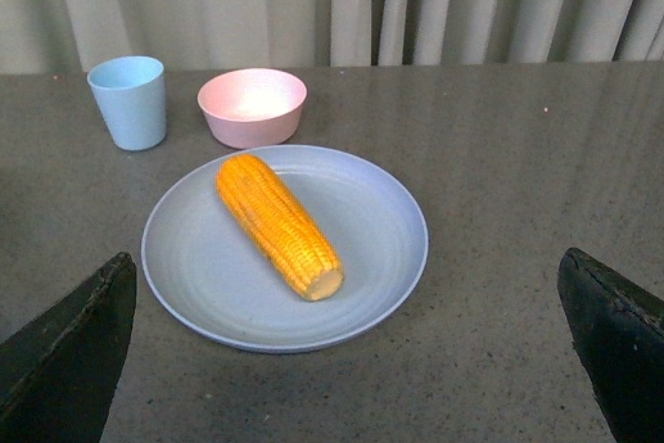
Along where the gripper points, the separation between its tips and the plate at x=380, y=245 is 0.248 meters.
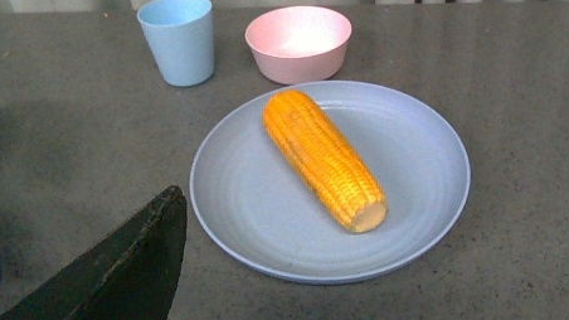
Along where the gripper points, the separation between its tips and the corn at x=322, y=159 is 0.227 meters.
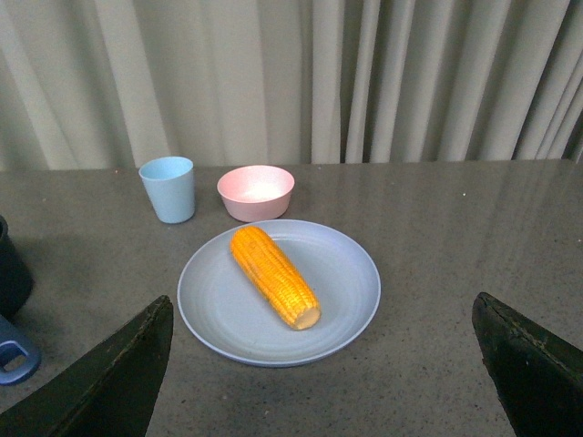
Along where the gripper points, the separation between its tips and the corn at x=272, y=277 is 0.226 meters.
